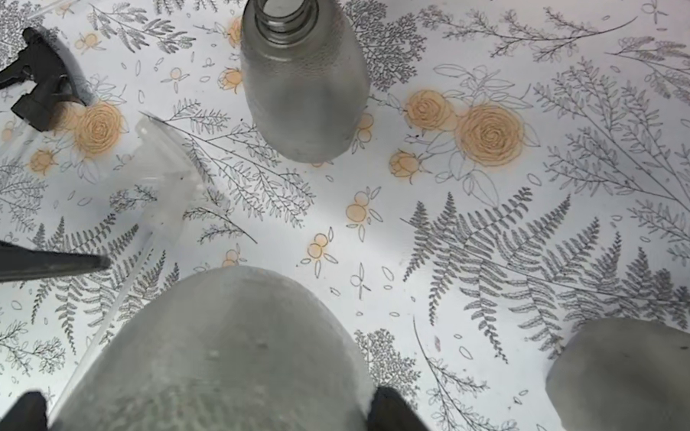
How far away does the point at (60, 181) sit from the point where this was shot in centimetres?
37.7

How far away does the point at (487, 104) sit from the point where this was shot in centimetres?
37.6

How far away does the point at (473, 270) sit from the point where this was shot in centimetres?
36.4

